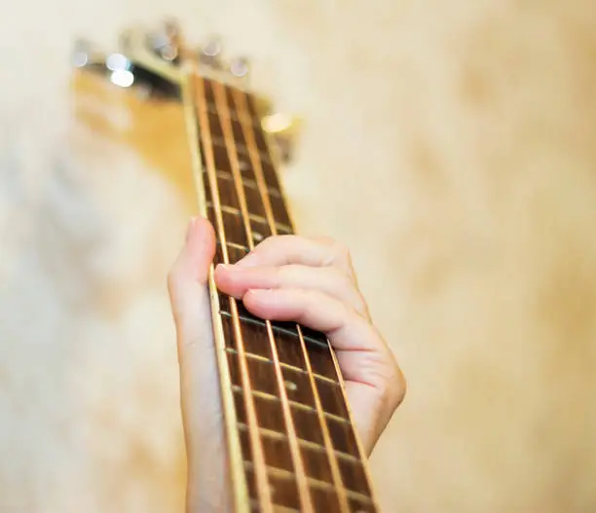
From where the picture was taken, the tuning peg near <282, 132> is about 76.3cm away.
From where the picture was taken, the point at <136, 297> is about 74.5cm away.
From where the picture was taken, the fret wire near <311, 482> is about 48.4cm away.
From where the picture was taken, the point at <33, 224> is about 72.7cm away.
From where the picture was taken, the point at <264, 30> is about 85.7cm away.
